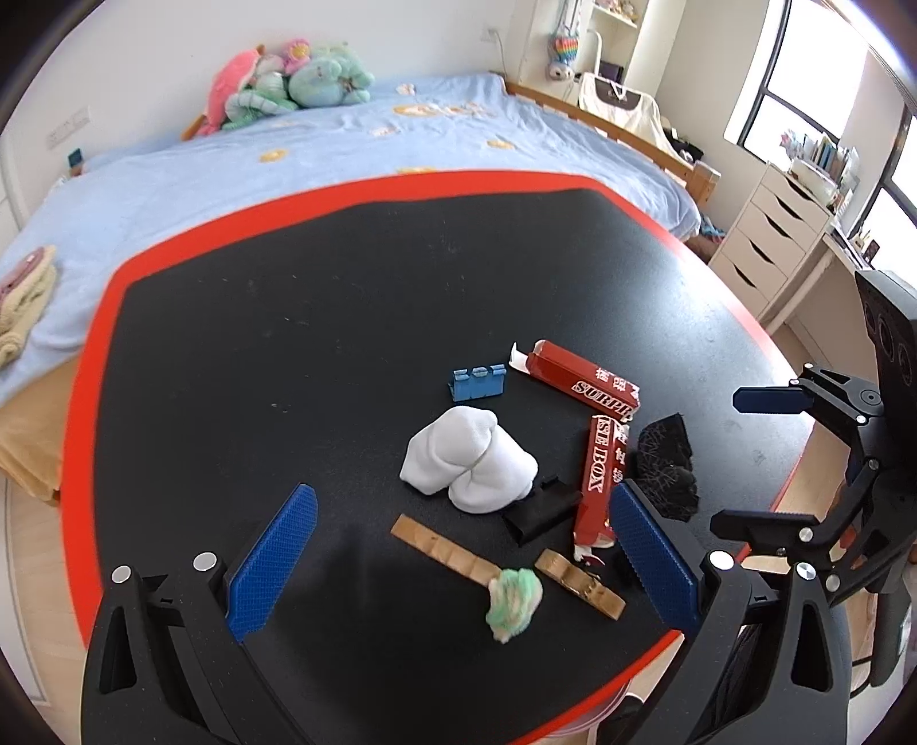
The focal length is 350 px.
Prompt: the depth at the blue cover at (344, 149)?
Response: 581 mm.

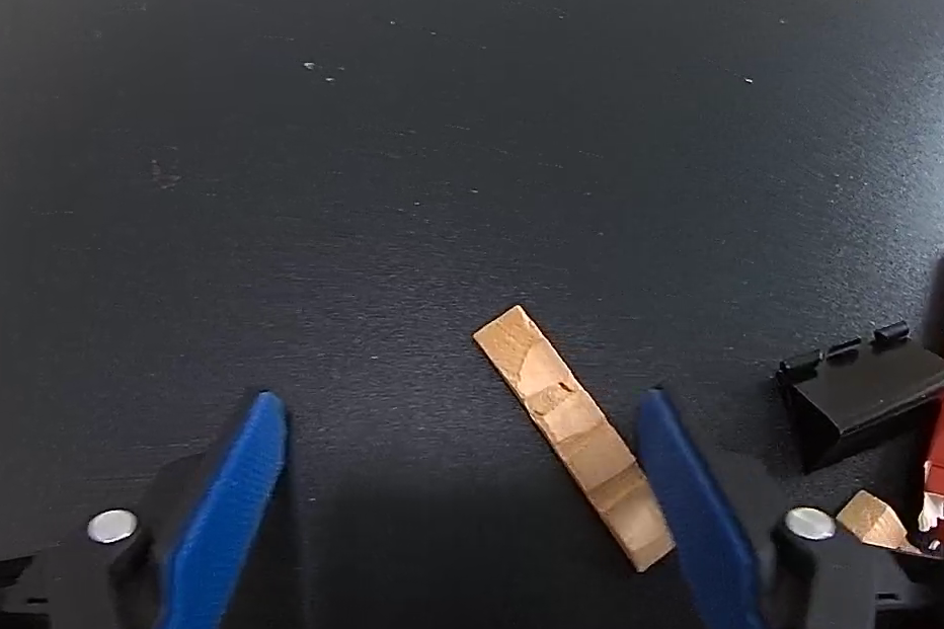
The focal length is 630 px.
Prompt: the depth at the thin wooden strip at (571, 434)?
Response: 117 mm.

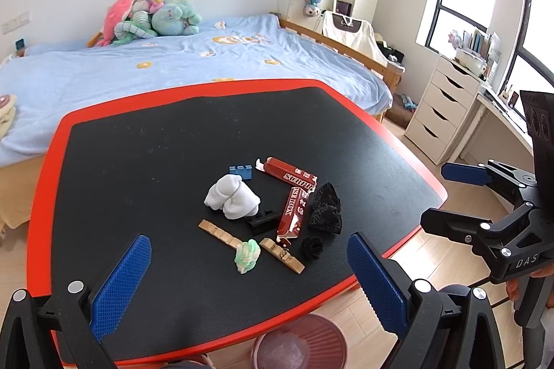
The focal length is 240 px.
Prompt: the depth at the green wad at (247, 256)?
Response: 241 mm.

